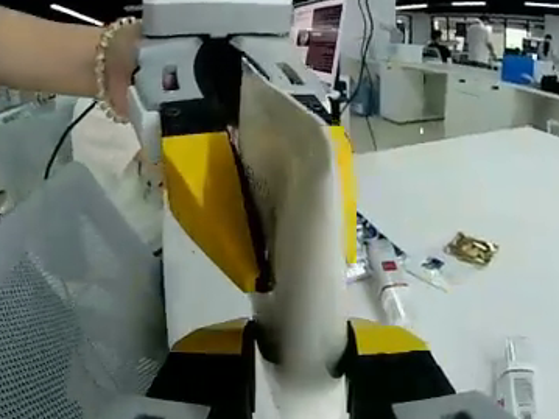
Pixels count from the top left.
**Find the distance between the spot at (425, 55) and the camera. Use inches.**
Maybe 144.1 inches.

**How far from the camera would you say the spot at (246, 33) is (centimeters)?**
About 15.3 centimeters from the camera.

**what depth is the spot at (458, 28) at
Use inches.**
172.9 inches or so.

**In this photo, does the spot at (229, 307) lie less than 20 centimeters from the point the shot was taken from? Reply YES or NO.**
NO

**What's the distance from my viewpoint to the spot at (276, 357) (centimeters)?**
It's about 9.8 centimeters away.

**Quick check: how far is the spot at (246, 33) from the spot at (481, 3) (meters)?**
I get 6.345 meters.

